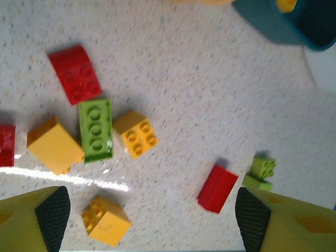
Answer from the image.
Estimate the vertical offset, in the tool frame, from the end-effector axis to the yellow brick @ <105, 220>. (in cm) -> down: 13.1
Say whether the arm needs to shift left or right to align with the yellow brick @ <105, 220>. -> left
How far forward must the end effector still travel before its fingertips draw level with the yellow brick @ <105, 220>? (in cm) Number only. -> 9.1
